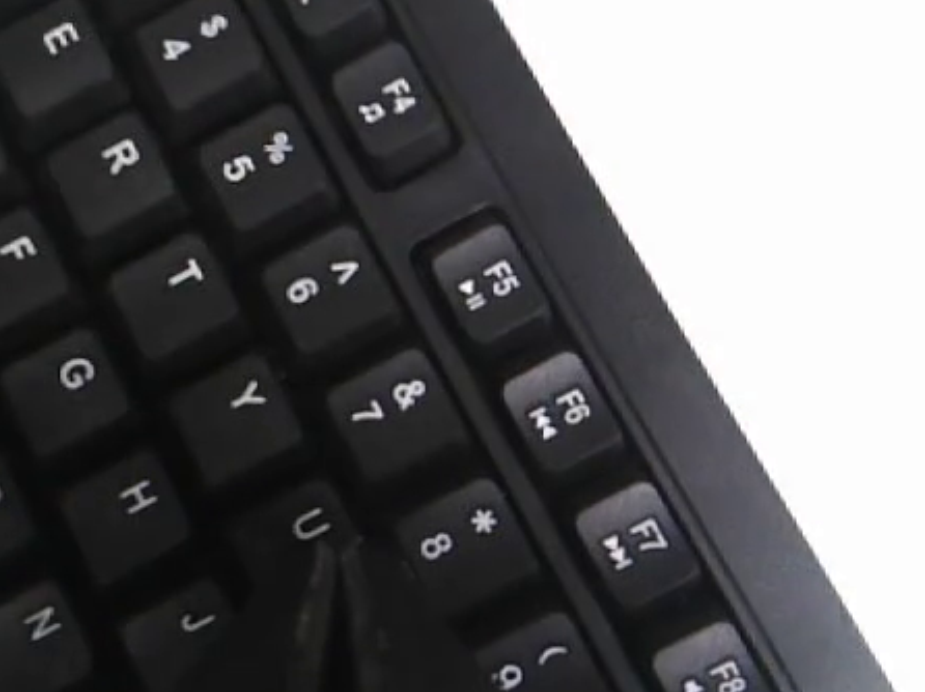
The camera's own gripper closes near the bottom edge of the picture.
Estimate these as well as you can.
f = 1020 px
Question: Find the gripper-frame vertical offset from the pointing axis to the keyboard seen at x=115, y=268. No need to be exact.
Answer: Up: 4 centimeters

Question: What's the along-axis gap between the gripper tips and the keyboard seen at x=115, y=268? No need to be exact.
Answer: 4 centimeters

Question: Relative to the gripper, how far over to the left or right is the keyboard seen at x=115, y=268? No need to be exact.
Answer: Left: 3 centimeters

